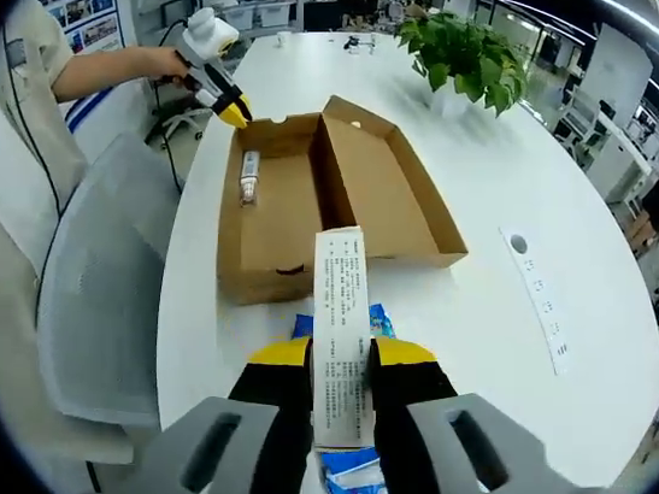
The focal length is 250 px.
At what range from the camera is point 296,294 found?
30.1 cm

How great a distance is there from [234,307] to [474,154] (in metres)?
0.579

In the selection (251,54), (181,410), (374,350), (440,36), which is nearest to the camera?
(374,350)

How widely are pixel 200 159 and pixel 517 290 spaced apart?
2.118ft

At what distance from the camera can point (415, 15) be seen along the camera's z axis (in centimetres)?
351.5

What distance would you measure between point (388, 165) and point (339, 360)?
0.371 metres

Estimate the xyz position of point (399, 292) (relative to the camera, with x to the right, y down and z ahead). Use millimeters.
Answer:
(92, 61, 325)

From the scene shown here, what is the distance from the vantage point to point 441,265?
32.5cm

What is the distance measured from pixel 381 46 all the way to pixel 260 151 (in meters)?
1.124

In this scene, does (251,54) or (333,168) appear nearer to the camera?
(333,168)

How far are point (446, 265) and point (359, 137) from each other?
0.857 ft

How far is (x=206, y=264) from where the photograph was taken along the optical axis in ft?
1.118

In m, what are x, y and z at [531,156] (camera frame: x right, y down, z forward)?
(0.585, -0.252, 0.525)

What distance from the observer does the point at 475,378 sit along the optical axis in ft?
0.839

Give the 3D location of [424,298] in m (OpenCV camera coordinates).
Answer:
(0.127, 0.070, 0.319)

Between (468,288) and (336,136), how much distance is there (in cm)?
30.7

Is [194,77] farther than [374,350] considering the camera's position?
Yes

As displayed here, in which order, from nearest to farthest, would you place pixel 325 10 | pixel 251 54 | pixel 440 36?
pixel 440 36, pixel 251 54, pixel 325 10

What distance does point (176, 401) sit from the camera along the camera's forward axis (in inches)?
9.21

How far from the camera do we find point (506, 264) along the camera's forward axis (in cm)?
34.4

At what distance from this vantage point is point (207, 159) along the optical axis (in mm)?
466

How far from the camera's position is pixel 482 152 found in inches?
19.89

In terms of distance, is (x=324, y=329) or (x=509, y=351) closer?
(x=324, y=329)
